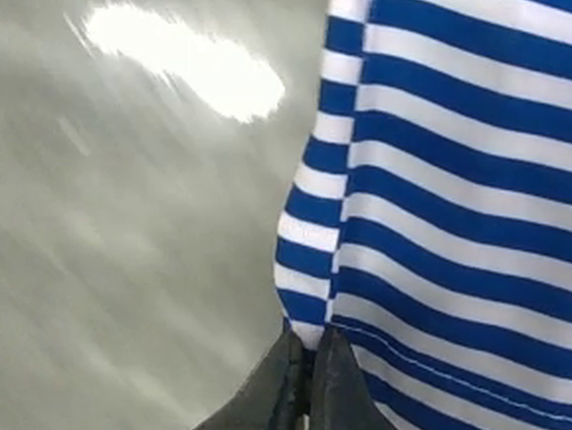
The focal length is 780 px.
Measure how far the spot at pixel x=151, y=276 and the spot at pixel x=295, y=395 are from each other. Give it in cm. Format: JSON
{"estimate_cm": 5.4}
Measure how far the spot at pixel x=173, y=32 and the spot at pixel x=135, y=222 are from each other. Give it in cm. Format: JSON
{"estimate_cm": 3.7}
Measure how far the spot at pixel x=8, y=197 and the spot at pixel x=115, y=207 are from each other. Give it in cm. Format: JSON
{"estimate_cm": 2.2}
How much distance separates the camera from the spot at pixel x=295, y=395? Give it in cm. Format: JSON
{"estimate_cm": 11.0}
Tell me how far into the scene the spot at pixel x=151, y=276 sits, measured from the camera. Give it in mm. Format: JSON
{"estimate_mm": 154}
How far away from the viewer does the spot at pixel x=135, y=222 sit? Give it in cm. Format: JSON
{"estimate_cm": 15.1}
